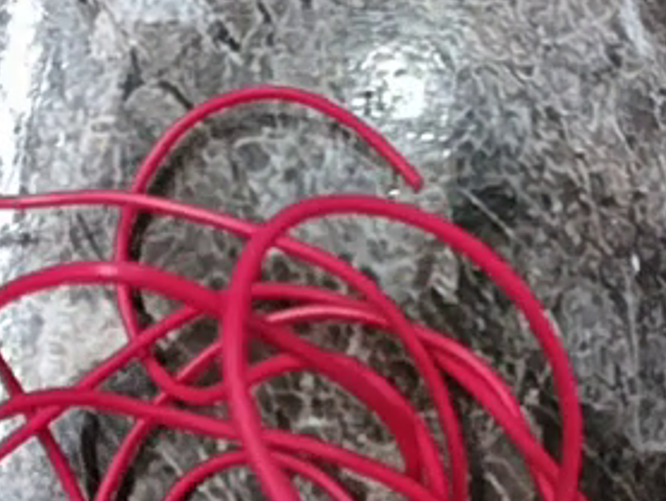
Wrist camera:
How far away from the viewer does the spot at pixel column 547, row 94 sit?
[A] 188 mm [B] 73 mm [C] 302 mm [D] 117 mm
D
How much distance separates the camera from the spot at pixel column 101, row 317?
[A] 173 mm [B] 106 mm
B
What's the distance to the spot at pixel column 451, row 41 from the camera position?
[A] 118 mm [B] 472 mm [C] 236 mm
A
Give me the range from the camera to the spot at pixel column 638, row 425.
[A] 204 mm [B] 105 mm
B
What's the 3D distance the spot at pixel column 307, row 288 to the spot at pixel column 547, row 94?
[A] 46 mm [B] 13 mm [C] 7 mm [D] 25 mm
A
